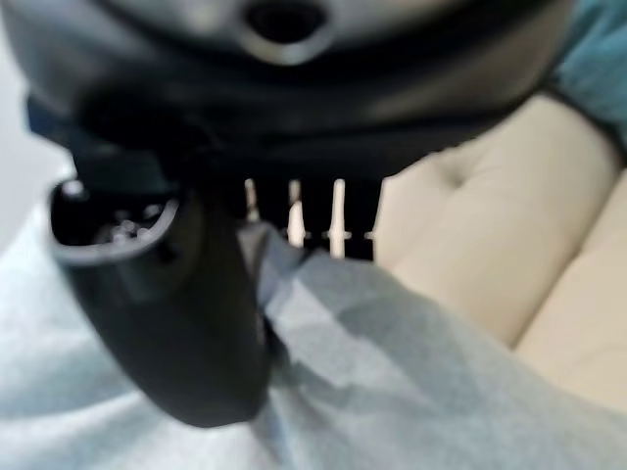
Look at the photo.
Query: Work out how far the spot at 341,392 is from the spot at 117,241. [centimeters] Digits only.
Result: 10.6
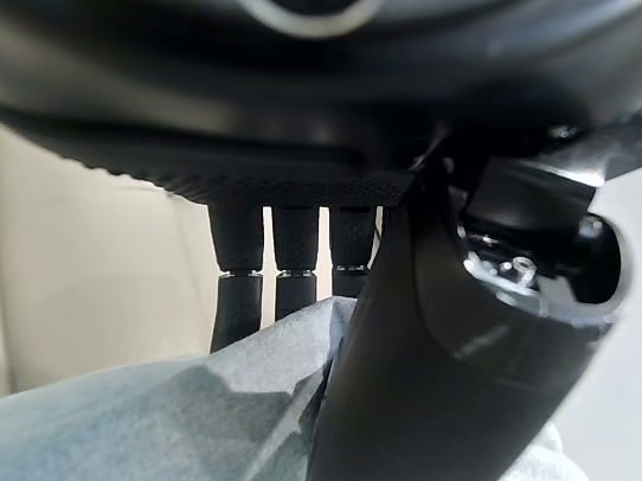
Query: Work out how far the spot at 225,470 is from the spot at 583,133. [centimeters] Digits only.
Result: 10.3
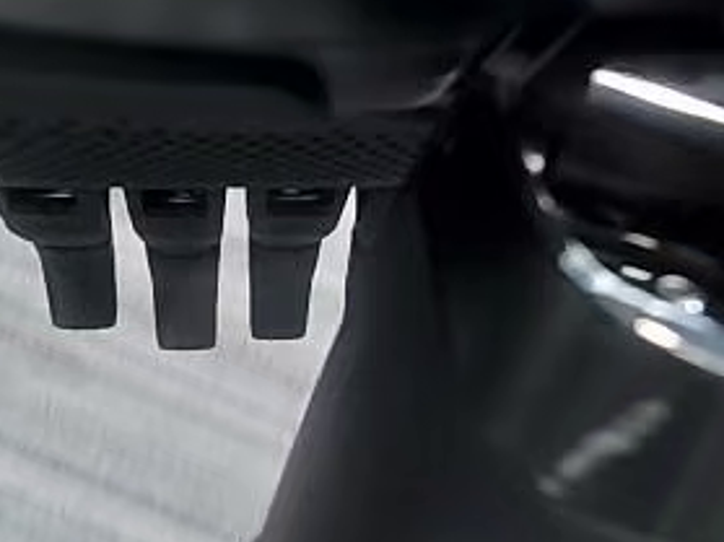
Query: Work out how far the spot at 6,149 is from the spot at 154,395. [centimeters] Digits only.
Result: 60.6
